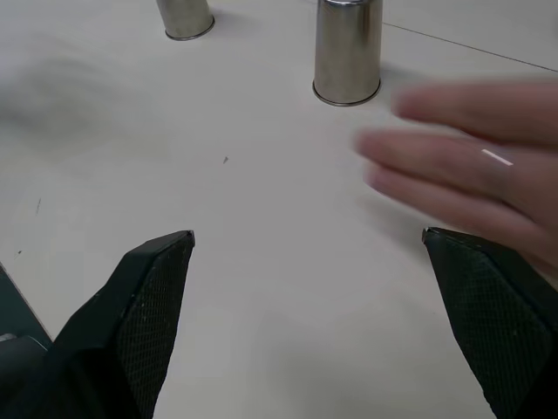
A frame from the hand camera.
Where in the image can you see a silver-grey cup? x=348, y=51
